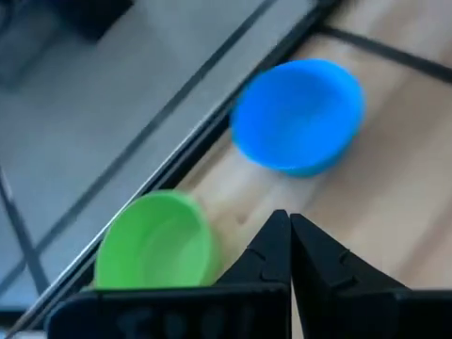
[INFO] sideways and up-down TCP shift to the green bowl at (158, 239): Left: 123mm, down: 122mm.
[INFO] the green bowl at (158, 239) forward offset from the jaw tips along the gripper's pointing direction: 183mm.
